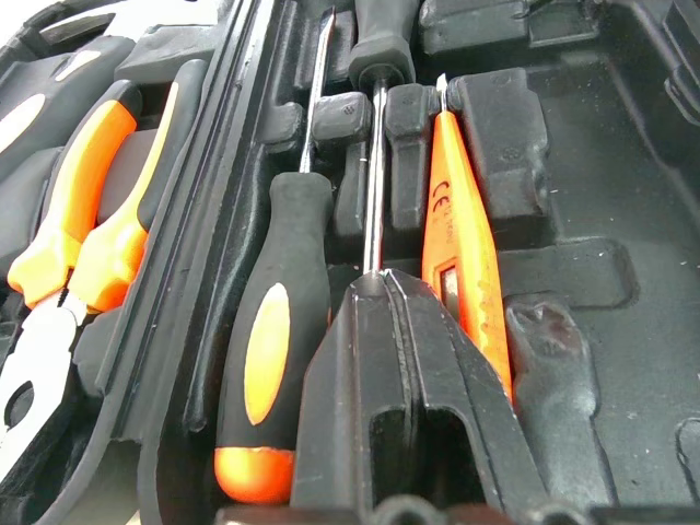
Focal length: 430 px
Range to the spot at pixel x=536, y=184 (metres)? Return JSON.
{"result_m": 0.103}
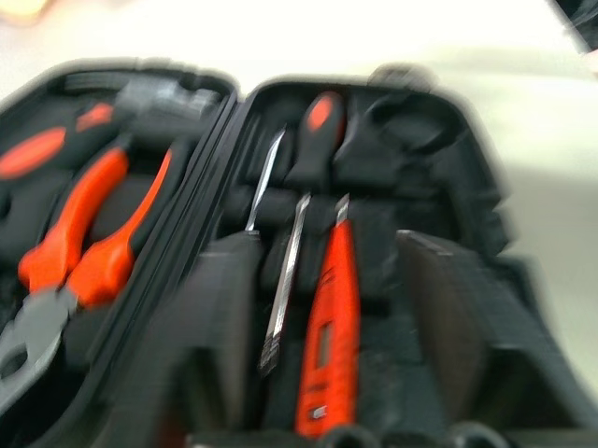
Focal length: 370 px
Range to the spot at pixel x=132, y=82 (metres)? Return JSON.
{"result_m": 0.246}
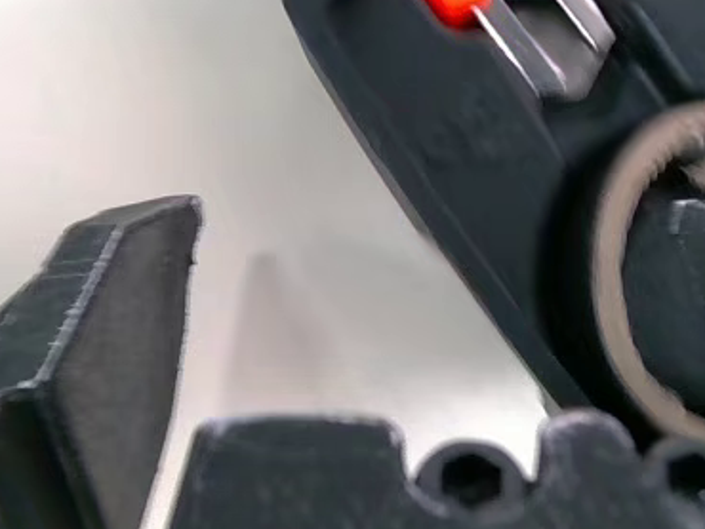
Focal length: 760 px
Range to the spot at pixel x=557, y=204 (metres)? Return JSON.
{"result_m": 0.113}
